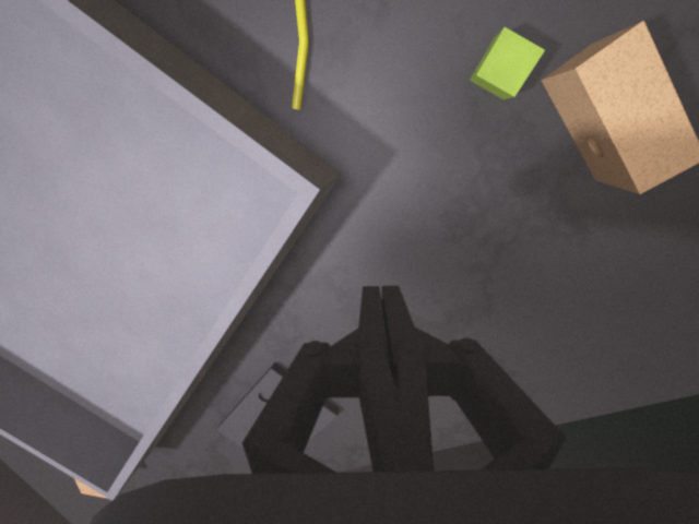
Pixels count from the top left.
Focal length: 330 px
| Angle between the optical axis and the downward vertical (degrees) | 25 degrees |
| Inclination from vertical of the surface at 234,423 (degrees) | 89 degrees |
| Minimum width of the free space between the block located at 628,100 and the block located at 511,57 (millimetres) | 12mm |
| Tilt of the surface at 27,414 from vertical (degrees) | 0 degrees |
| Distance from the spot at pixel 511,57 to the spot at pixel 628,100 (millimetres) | 56mm |
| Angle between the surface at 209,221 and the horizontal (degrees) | 0 degrees |
